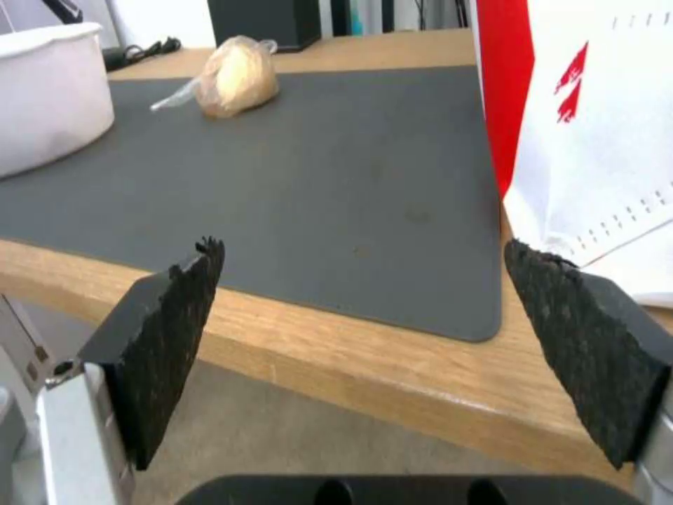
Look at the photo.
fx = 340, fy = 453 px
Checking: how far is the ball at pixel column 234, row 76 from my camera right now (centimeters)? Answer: 42.4 cm
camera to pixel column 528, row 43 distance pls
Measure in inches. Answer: 6.2 in
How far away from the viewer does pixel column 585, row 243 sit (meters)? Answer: 0.164 m
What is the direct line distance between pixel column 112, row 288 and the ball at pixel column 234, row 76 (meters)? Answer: 0.272 m
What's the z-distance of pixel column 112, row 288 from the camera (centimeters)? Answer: 22.3 cm
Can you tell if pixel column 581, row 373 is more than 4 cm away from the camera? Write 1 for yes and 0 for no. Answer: 1
